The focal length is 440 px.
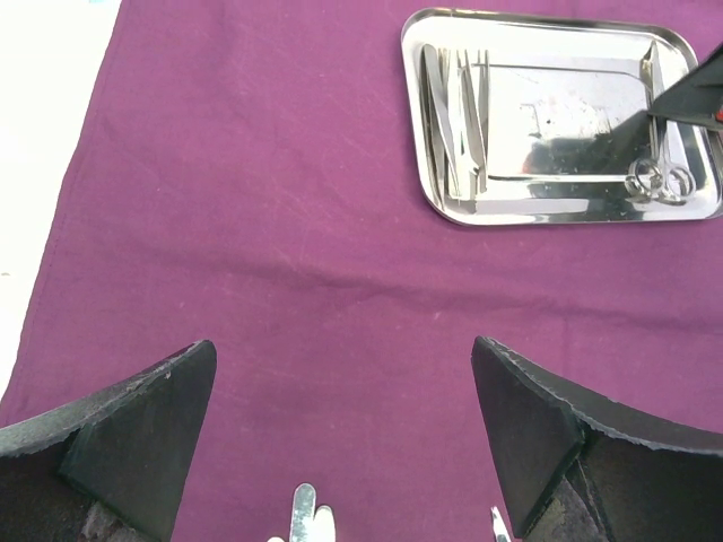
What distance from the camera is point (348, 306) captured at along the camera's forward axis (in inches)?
10.11

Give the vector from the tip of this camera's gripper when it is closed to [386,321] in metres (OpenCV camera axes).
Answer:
(0.019, 0.003, 0.111)

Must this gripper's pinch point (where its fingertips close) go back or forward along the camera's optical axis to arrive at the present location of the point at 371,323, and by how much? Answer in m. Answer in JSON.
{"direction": "forward", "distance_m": 0.109}

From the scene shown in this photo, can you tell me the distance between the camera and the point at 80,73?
26.5 cm

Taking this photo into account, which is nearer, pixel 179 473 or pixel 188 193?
pixel 179 473

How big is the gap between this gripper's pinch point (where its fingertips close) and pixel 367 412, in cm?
11.0

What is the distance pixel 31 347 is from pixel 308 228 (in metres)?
0.16

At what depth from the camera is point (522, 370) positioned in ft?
0.36

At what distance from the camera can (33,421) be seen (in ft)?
0.28

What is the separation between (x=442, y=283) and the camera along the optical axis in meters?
0.27

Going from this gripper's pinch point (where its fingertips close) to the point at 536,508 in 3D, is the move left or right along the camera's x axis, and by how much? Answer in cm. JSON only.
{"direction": "right", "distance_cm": 4.6}

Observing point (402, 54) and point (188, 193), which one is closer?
point (188, 193)

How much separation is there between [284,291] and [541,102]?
231mm

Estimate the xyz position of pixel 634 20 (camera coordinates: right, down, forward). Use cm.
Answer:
(21.8, -20.8, 35.7)

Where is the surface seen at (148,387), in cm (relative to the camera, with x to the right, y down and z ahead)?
(-5.1, 2.6, 10.2)

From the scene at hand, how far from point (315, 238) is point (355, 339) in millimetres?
64

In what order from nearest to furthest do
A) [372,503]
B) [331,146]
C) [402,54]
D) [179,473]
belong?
[179,473]
[372,503]
[331,146]
[402,54]

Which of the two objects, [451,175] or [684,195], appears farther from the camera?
[684,195]

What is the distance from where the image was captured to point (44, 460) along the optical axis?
68mm

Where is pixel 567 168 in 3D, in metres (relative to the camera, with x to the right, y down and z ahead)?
(0.140, -0.075, 0.308)

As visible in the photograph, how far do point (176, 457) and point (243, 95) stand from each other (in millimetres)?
232

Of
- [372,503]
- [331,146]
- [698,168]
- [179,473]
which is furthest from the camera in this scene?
[698,168]

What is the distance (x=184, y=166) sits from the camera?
0.26m

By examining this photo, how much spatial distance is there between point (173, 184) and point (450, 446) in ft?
0.72

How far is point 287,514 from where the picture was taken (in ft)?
0.74

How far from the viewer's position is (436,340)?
0.858 ft

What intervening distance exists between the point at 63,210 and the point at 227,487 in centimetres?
17.5
